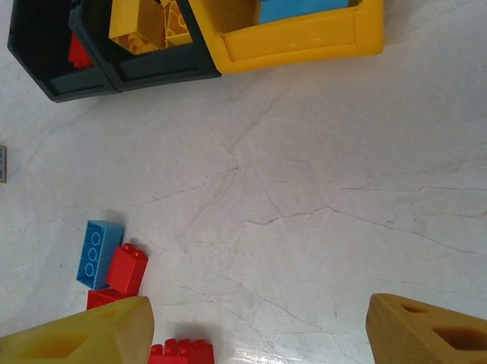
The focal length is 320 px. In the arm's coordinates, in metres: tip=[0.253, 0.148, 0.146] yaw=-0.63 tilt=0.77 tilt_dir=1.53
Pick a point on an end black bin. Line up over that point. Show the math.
End black bin: pixel (44, 68)
Where the gripper would land: (354, 273)
Error right in the picture ≈ -0.316 m
Error up in the picture ≈ 0.216 m
Picture right, in the arm's axes = (cos(yaw), sin(yaw)) = (cos(-0.63), sin(-0.63)) = (0.808, -0.589)
Picture up, in the arm's axes = (-sin(yaw), cos(yaw)) = (0.589, 0.808)
Move = error right × picture right + error up × picture up = -0.316 × (0.808, -0.589) + 0.216 × (0.589, 0.808) = (-0.128, 0.361) m
Goal = tip + move = (0.253, 0.148) + (-0.128, 0.361) = (0.125, 0.509) m
Distance to move = √((-0.128)² + 0.361²) = 0.383 m
Lined up already (within 0.02 m)? 0.383 ≥ 0.02, so no
